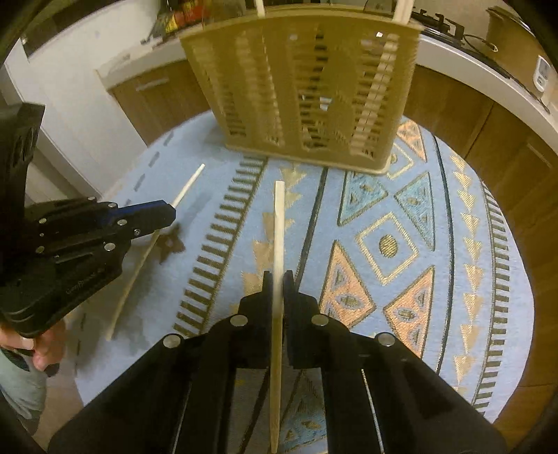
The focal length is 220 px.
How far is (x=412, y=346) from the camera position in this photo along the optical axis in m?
0.12

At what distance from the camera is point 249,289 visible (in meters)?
0.16

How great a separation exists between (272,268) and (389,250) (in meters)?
0.10

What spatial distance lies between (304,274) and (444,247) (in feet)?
0.42

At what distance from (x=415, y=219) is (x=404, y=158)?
0.249 feet

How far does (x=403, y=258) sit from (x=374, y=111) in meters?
0.12

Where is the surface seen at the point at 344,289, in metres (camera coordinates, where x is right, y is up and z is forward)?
(0.049, -0.045, 0.151)

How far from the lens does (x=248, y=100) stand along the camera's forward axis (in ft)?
0.54

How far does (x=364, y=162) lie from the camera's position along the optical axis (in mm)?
187

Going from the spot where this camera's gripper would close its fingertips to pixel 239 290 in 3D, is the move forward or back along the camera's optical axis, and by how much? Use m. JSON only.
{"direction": "forward", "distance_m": 0.034}

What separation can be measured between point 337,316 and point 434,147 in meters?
0.22

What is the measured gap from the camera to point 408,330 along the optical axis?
128 mm

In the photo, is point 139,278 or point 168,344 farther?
point 139,278

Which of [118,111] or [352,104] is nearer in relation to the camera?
[352,104]

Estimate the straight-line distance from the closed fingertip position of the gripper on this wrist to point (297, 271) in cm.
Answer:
3.7

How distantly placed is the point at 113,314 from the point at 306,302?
207mm

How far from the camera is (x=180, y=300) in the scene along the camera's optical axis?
0.17 metres

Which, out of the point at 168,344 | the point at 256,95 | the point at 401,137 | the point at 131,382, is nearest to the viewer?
the point at 131,382

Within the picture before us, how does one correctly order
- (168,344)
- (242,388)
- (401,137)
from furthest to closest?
1. (401,137)
2. (242,388)
3. (168,344)

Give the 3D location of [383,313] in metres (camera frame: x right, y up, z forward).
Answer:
(0.078, -0.062, 0.138)

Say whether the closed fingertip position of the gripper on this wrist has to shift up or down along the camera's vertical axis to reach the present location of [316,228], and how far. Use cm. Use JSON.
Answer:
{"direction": "up", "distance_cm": 3.7}

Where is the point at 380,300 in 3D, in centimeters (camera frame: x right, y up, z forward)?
(7.6, -5.3, 14.3)

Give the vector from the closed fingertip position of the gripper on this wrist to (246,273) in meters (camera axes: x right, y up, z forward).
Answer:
(-0.027, 0.001, 0.039)

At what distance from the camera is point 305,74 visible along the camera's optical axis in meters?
0.12

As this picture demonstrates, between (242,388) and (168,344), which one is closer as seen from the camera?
(168,344)

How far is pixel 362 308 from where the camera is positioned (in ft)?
0.47

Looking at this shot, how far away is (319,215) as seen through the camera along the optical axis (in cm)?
18.1
